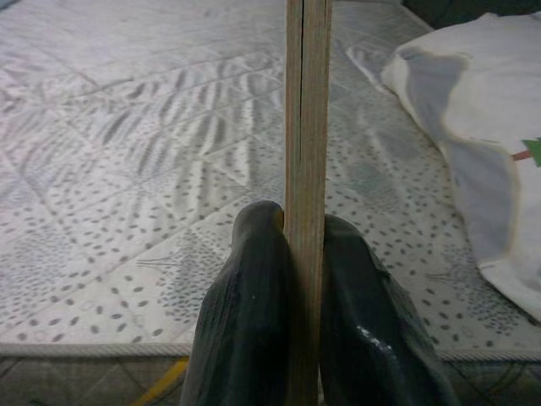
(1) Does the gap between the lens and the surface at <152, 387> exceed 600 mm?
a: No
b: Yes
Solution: a
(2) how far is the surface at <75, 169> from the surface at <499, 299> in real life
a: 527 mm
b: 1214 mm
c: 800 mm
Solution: a
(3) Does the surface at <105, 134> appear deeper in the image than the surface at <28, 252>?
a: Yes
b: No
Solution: a
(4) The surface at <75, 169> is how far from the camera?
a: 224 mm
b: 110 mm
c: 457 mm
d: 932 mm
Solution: c
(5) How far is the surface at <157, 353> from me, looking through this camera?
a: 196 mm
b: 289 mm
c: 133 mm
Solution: b
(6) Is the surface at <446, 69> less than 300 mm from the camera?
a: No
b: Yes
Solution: a
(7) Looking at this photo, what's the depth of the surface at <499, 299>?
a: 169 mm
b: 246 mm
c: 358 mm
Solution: c
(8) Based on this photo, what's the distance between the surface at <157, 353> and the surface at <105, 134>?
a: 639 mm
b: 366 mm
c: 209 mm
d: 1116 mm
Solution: b
